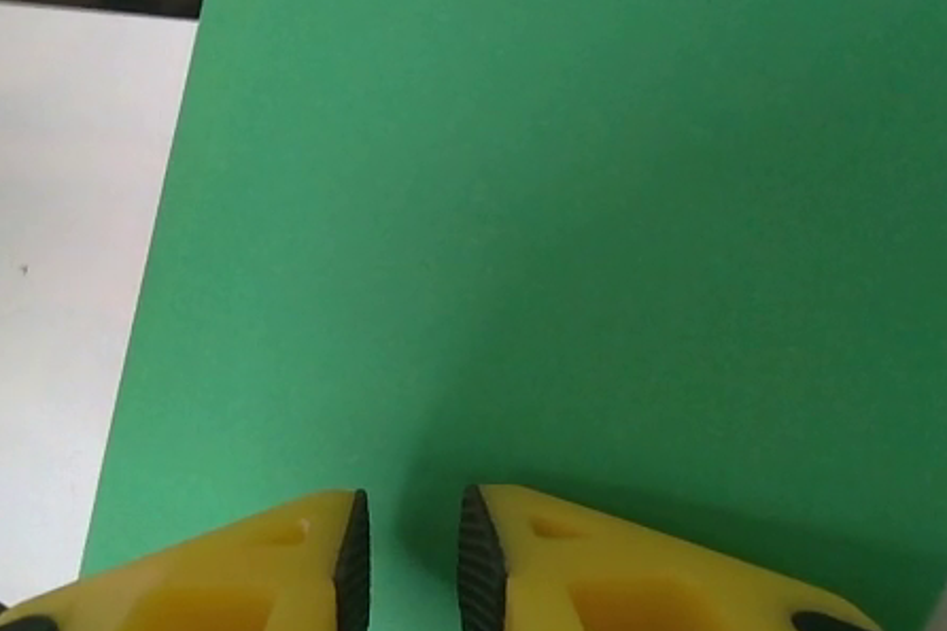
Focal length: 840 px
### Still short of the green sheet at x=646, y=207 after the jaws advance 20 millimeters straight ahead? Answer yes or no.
no

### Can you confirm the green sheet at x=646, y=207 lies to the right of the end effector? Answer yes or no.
yes

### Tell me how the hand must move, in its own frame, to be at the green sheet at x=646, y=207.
22 millimeters to the right / 36 millimeters up / 7 millimeters forward

